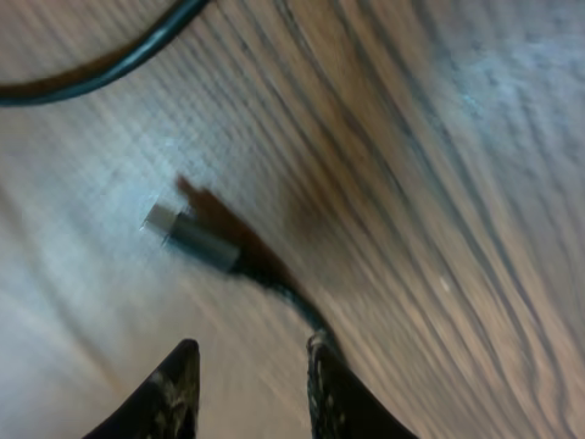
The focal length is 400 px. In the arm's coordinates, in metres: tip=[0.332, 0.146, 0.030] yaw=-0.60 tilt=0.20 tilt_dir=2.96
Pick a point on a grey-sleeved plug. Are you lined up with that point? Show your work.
Grey-sleeved plug: at (187, 235)
Going straight down, the gripper lands at: (275, 272)
Gap right in the image ~ -0.027 m
Gap up in the image ~ 0.013 m
Image right, in the arm's axes = (cos(yaw), sin(yaw)) = (cos(-0.60), sin(-0.60)) = (0.825, -0.565)
Image up, in the arm's axes = (-sin(yaw), cos(yaw)) = (0.565, 0.825)
Move = gap right * image right + gap up * image up = -0.027 * (0.825, -0.565) + 0.013 * (0.565, 0.825) = (-0.015, 0.026) m
New position = tip + move = (0.332, 0.146) + (-0.015, 0.026) = (0.317, 0.172) m
Length of the move = sqrt((-0.015)**2 + 0.026**2) = 0.030 m
Lined up (within 0.02 m)? 0.030 >= 0.02, so no
